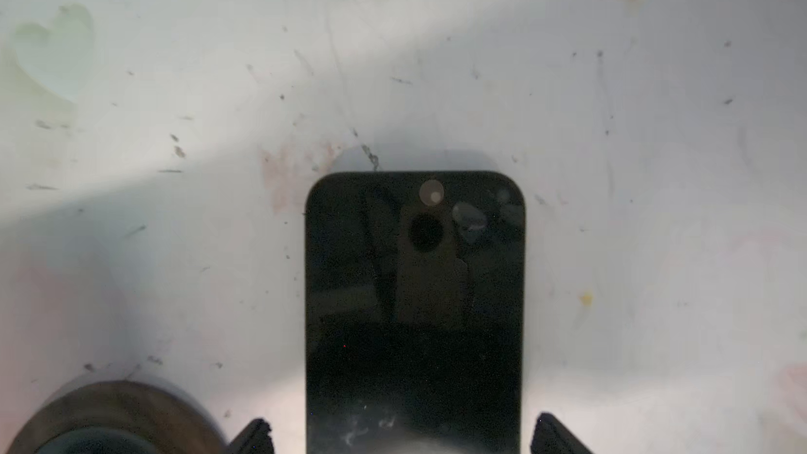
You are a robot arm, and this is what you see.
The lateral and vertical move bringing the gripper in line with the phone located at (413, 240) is 7 millimeters to the right and 40 millimeters up.
